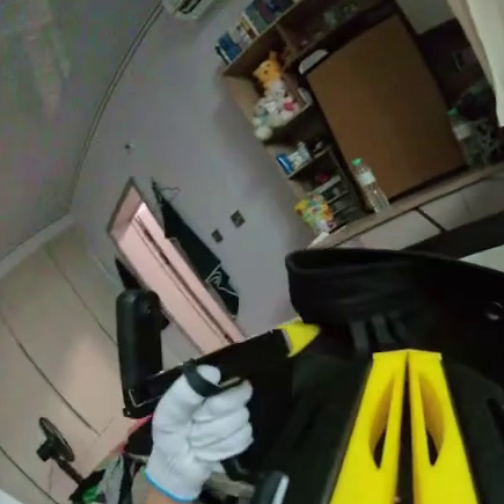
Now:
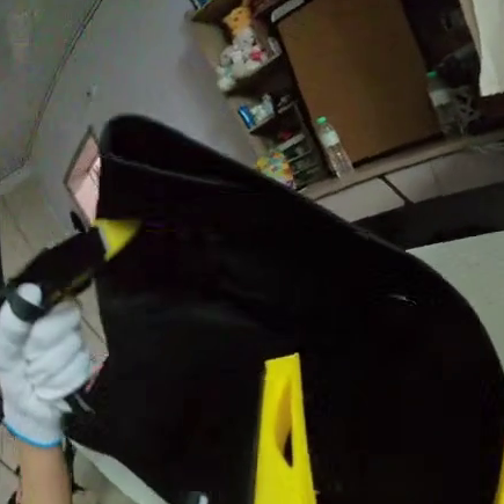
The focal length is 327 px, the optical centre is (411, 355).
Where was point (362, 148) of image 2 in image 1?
[396, 185]
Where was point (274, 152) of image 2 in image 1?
[312, 194]
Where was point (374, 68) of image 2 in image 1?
[399, 110]
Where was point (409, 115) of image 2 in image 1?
[435, 150]
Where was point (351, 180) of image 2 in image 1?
[388, 214]
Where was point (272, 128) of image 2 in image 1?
[310, 172]
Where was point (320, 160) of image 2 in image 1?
[357, 199]
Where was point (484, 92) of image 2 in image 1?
[502, 122]
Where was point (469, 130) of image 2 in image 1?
[492, 158]
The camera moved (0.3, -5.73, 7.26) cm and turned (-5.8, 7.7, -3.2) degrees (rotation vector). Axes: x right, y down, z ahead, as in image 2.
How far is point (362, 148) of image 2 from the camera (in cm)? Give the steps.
In image 1: (396, 185)
Lens distortion: too large to triangulate
Estimated depth: about 133.5 cm
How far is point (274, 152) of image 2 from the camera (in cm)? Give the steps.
In image 1: (312, 194)
Lens distortion: too large to triangulate
Estimated depth: about 154.4 cm
